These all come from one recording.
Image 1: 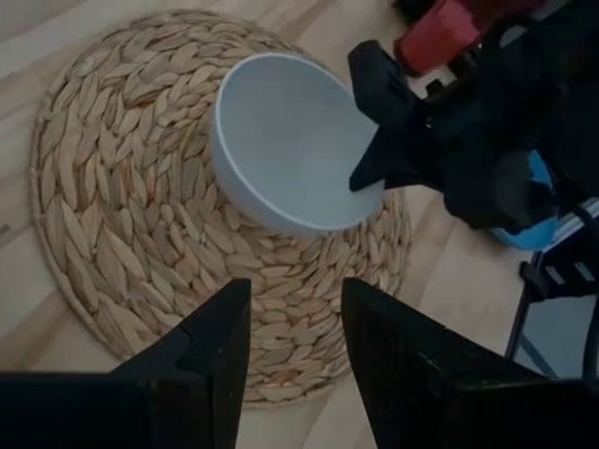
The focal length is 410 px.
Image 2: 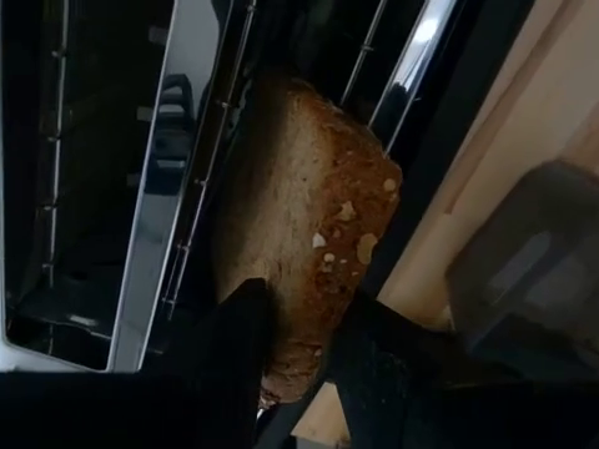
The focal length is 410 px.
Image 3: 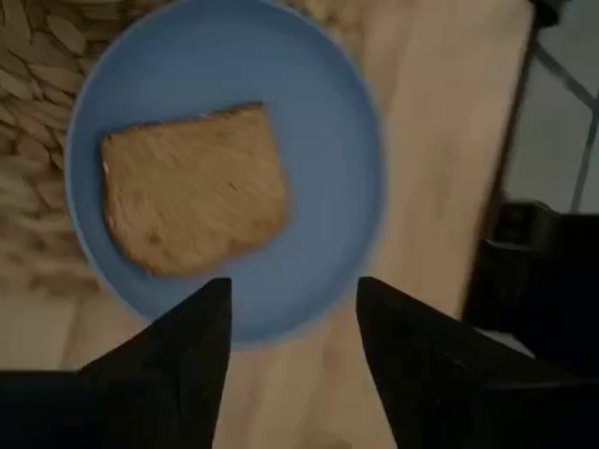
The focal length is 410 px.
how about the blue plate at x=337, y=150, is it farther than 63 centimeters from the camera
No
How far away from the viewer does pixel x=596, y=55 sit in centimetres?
The depth is 217.1 centimeters.
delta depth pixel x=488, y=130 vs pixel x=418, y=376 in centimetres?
Something like 32.4 centimeters.
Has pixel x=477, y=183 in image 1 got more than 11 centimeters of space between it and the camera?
Yes
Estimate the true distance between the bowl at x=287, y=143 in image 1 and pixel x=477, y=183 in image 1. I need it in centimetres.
They're about 16.3 centimeters apart.
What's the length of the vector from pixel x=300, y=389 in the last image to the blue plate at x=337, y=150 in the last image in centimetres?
I get 17.7 centimeters.
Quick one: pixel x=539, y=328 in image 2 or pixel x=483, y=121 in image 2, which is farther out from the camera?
Probably pixel x=539, y=328 in image 2.
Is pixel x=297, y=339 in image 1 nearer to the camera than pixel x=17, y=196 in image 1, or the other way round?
That's pixel x=17, y=196 in image 1.
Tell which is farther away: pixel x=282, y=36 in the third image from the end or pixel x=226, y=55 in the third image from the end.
Pixel x=282, y=36 in the third image from the end, it's more distant.
